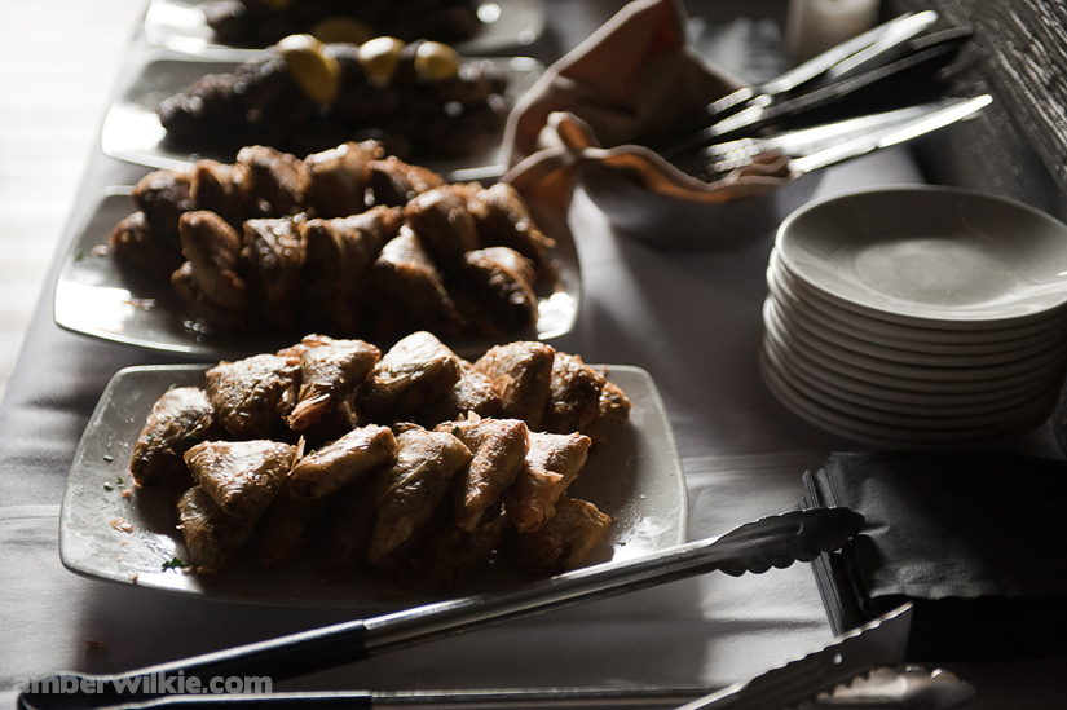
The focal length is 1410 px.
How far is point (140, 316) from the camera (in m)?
0.850
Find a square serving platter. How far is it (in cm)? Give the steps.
Pixel: (158, 541)
Opposite edges: (60, 520), (686, 494)
Span in pixels = √((686 - 60)² + (520 - 494)²) = 627 px
Physical span ≈ 32.0 cm
Depth = focal length · physical span / span in pixels = 1410 · 32.0 / 627 = 72.0 cm
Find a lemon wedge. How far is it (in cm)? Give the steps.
Pixel: (312, 67)
Opposite edges: (289, 36), (335, 100)
Span in pixels = √((335 - 289)² + (100 - 36)²) = 79 px
Physical span ≈ 5.9 cm
Depth = focal length · physical span / span in pixels = 1410 · 5.9 / 79 = 105.3 cm
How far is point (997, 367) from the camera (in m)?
0.772
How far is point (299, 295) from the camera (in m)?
0.837
